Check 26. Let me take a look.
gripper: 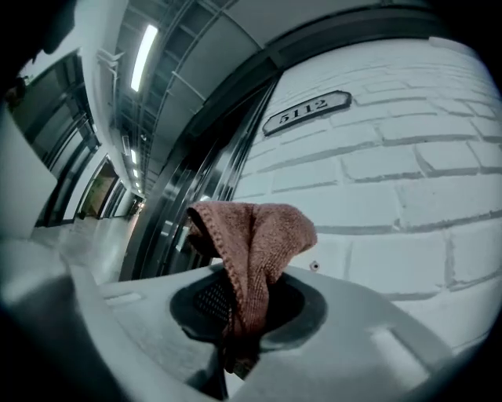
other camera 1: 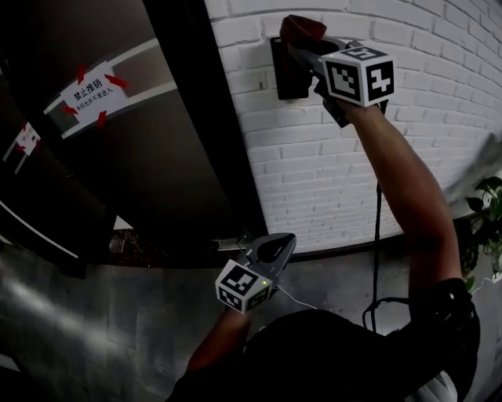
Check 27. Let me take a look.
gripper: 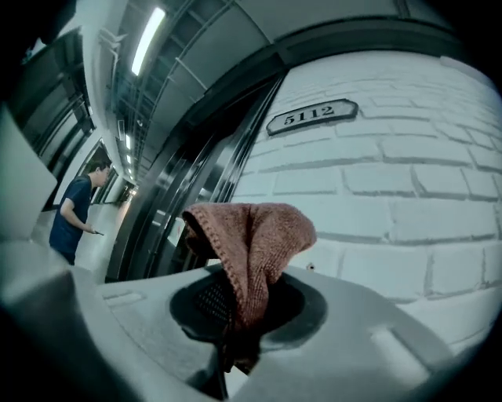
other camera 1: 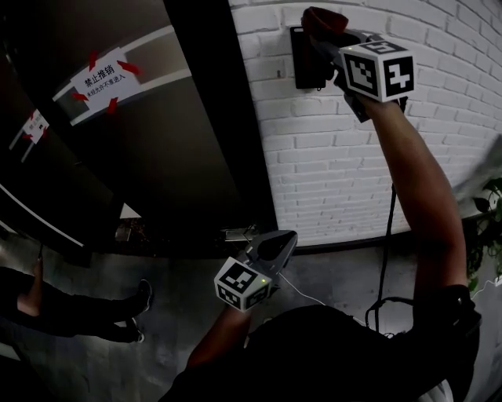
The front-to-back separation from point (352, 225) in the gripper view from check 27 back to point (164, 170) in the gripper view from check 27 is 156.2 cm.
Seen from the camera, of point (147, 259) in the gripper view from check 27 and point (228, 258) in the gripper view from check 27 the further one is point (147, 259) in the gripper view from check 27.
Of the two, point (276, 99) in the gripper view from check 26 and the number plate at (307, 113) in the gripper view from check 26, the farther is point (276, 99) in the gripper view from check 26.
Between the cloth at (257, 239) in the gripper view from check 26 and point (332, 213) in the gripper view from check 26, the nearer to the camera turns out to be the cloth at (257, 239) in the gripper view from check 26.
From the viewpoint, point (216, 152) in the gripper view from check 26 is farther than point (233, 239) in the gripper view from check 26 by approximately 121.2 cm.
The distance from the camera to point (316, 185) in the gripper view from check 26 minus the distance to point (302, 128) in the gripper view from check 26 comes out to -7.9 cm.
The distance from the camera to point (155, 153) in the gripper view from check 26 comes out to 259.4 cm.
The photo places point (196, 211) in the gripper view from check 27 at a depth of 6.6 cm.
